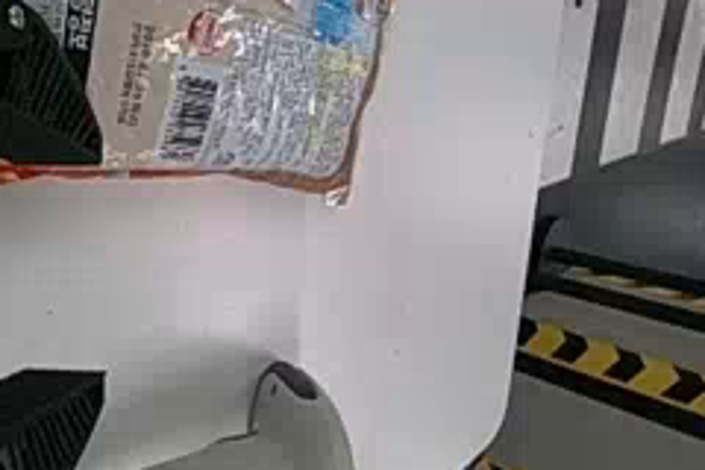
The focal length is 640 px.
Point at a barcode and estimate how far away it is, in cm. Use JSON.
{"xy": [189, 113], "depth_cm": 22.8}
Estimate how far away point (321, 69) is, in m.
0.267
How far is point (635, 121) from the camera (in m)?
3.147
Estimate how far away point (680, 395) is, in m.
2.023
